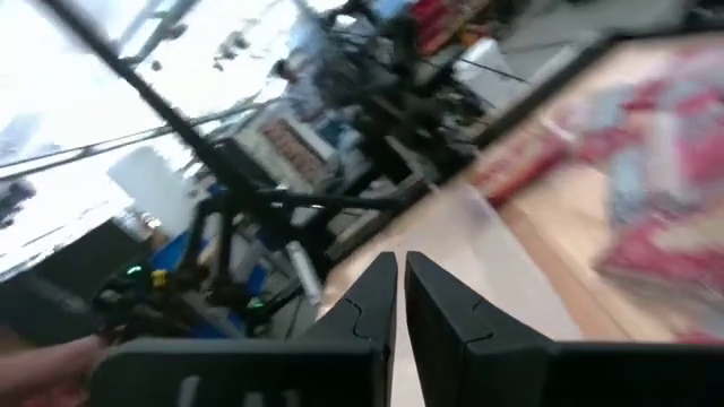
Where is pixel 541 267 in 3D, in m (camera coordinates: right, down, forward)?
(0.168, 0.059, 0.345)

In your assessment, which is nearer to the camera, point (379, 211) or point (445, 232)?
point (445, 232)

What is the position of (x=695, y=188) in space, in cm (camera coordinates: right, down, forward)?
(25.2, -1.3, 27.5)

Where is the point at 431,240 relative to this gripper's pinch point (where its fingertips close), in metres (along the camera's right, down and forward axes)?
(0.090, 0.033, 0.437)

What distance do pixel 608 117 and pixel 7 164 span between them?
449.8cm

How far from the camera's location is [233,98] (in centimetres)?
384.3

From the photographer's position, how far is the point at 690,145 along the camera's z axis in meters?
0.308

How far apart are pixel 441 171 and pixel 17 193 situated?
4.252 metres

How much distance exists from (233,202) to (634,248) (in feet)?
2.112

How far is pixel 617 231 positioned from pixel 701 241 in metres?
0.057

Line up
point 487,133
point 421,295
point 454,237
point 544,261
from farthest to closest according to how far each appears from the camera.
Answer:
point 487,133 → point 454,237 → point 544,261 → point 421,295

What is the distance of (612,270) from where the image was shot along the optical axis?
0.915ft

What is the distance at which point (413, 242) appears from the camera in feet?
1.911

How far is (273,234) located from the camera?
76.3 centimetres

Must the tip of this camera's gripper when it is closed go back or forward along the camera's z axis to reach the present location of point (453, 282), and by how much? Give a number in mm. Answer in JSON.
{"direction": "back", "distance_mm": 26}

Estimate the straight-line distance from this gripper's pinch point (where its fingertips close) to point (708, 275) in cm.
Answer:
23.5

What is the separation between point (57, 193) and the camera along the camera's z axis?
342.8 centimetres

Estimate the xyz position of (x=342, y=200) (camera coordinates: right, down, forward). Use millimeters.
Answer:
(-44, -10, 757)

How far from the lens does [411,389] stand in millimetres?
337

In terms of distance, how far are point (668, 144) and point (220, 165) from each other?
658 mm

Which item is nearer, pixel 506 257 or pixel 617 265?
pixel 617 265

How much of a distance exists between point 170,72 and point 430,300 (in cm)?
439.9

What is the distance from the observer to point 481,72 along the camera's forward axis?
75.25 inches

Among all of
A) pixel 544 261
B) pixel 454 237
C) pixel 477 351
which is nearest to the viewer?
pixel 477 351

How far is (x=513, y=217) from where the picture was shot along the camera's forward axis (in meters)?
0.438

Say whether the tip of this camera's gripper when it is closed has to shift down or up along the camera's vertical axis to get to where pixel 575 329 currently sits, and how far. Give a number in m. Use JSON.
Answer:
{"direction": "down", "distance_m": 0.075}

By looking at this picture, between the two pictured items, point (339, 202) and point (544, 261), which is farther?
point (339, 202)
